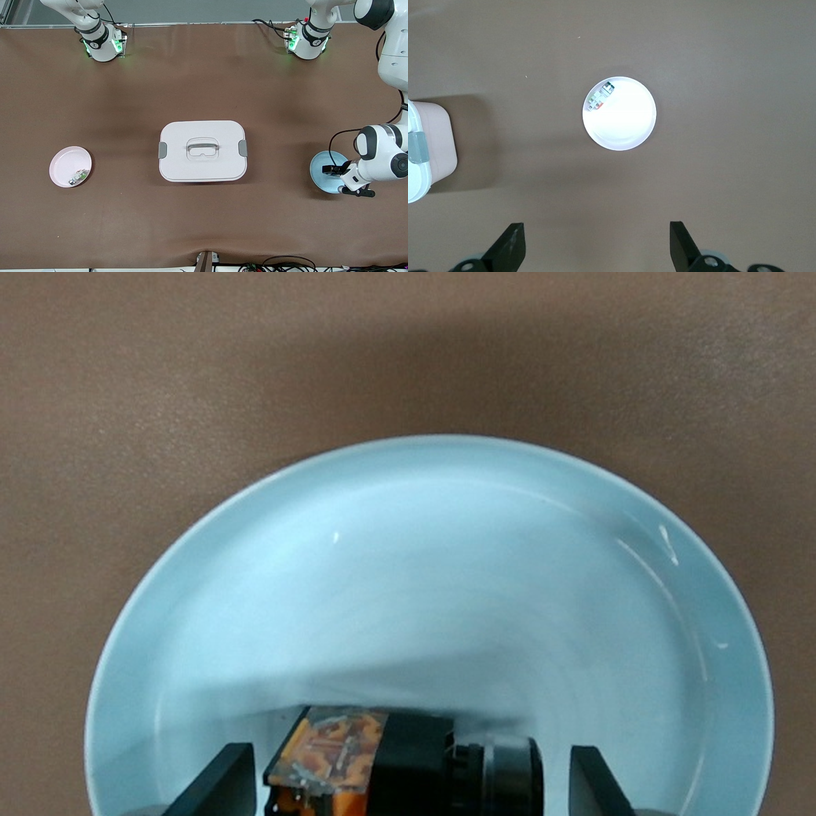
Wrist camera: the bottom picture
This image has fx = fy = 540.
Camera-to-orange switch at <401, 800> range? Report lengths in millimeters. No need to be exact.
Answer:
126
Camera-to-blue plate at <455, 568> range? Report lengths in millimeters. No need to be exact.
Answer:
144
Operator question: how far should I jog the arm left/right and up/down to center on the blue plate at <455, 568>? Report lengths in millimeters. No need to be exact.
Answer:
right: 13, then up: 65
